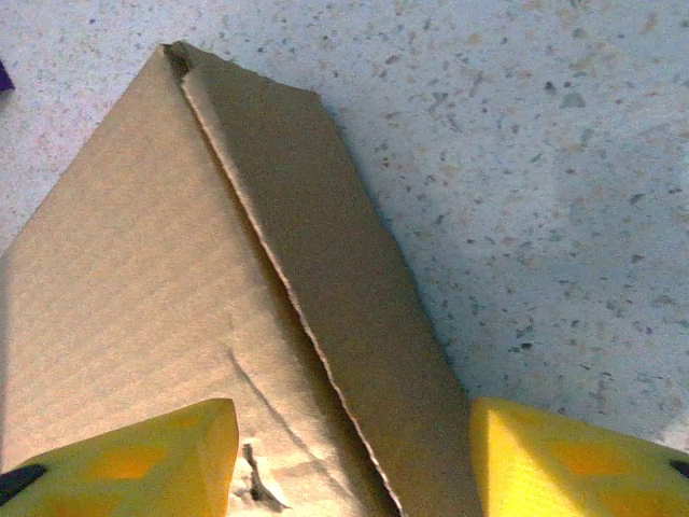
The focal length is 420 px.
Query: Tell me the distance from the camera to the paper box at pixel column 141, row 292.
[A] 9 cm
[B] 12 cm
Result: [B] 12 cm
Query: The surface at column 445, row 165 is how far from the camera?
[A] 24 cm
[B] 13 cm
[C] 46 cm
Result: [B] 13 cm
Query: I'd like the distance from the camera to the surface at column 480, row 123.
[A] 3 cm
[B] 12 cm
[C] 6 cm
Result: [B] 12 cm
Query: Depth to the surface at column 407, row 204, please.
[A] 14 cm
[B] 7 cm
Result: [A] 14 cm
